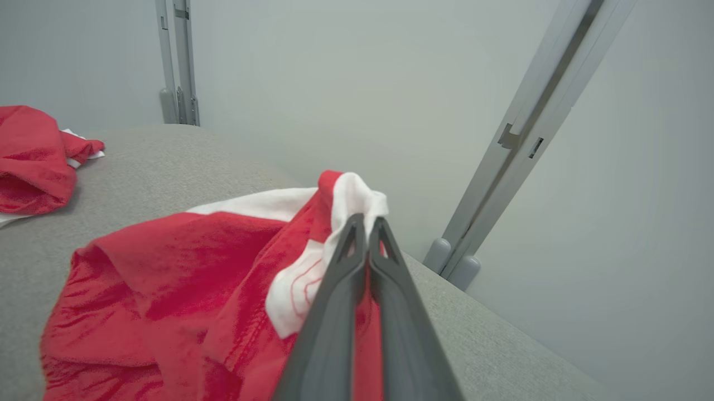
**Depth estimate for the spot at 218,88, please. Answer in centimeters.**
Approximately 88.5 centimeters

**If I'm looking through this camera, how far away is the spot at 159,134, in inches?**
Approximately 17.7 inches

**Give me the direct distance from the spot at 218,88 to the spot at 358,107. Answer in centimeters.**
Approximately 55.6 centimeters

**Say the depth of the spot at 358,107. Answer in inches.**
Approximately 23.8 inches

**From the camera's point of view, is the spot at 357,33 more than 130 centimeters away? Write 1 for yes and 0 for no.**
0

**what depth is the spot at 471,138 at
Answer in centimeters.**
Approximately 49.2 centimeters

